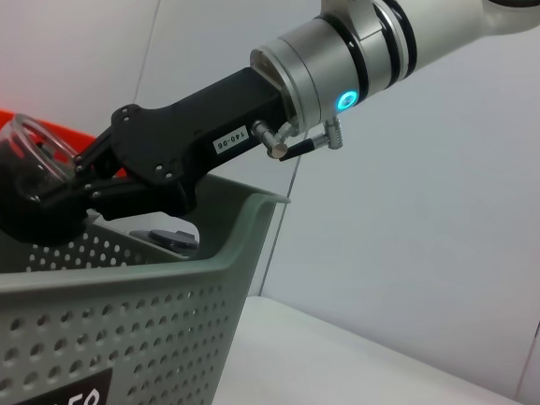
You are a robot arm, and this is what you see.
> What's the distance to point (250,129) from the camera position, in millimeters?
around 334 millimeters
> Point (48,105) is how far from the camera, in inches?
around 18.6 inches
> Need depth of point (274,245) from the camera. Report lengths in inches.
around 35.8 inches
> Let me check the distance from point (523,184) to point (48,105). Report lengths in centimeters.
around 60.7 centimeters
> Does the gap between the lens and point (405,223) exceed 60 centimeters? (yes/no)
yes
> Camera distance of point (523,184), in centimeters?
around 77.8 centimeters
